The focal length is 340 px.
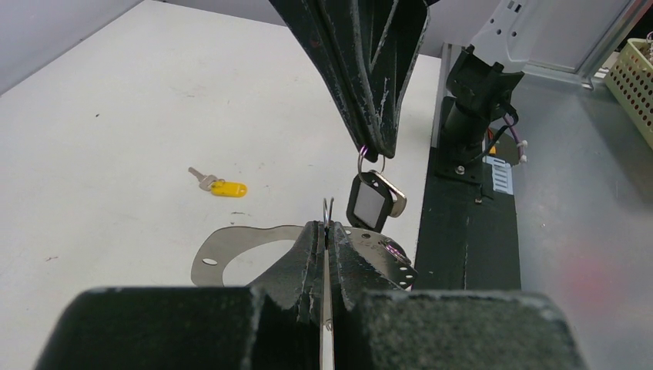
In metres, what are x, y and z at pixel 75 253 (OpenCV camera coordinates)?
(-0.297, 0.075, 0.385)

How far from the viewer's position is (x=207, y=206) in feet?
1.44

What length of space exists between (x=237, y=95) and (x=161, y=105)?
0.411 ft

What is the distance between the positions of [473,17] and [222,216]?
2.123 feet

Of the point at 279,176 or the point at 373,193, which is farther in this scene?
the point at 279,176

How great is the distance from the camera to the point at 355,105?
0.14 meters

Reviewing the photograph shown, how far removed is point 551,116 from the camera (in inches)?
24.11

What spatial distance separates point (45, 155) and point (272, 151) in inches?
12.64

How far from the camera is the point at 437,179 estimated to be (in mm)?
497

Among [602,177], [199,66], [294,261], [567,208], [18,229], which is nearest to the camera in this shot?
[294,261]

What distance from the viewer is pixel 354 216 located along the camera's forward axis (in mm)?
158

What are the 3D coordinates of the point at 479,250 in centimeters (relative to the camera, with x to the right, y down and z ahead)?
(19.1, 7.9, 42.6)

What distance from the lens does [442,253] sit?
0.42m

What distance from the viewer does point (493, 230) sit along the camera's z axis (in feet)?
1.46

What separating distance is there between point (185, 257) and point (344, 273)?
1.170ft

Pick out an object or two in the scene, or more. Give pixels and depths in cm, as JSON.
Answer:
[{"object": "black-tagged key", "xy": [373, 203], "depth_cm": 14.7}, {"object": "green basket", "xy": [634, 68], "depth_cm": 62.9}, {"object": "yellow tag", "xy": [219, 186], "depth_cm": 45.3}]

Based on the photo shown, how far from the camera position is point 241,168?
481mm

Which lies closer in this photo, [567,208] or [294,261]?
[294,261]
